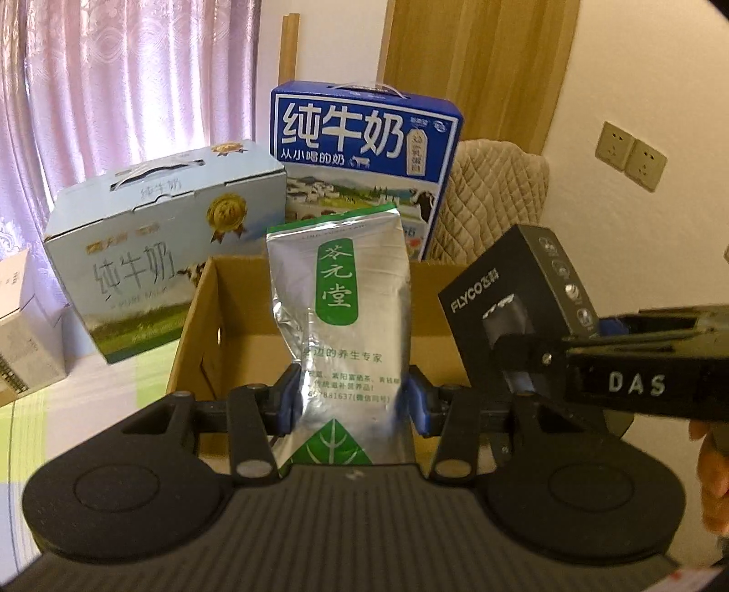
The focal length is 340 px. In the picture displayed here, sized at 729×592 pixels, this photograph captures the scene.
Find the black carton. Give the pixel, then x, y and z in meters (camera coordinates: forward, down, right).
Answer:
[515, 292], at (0.160, 0.001, 0.082)

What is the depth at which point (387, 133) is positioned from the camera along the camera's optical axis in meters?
0.359

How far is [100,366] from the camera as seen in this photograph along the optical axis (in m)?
0.342

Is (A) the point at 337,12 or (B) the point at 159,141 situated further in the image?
(B) the point at 159,141

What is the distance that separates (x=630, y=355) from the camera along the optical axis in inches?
3.21

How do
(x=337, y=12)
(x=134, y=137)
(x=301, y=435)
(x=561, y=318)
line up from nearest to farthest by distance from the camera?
(x=301, y=435) → (x=561, y=318) → (x=337, y=12) → (x=134, y=137)

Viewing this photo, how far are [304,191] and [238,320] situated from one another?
0.596ft

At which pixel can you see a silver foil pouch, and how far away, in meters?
(340, 314), 0.136 meters

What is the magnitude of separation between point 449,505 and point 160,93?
1281 mm

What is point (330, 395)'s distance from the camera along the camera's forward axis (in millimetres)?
121

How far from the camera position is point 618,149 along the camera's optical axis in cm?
51.8

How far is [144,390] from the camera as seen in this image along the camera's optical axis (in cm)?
33.6

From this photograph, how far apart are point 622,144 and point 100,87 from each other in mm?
1480

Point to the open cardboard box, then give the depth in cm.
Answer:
(201, 328), 29.0 cm

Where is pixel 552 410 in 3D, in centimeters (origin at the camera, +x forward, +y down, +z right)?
(8.0, 3.4, 5.6)

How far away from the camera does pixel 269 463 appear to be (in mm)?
62

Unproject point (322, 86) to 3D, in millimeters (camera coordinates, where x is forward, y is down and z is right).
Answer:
(364, -250, -40)

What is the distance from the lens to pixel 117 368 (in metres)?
0.348

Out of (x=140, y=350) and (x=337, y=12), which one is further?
(x=337, y=12)

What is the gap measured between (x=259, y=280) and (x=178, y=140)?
3.278ft
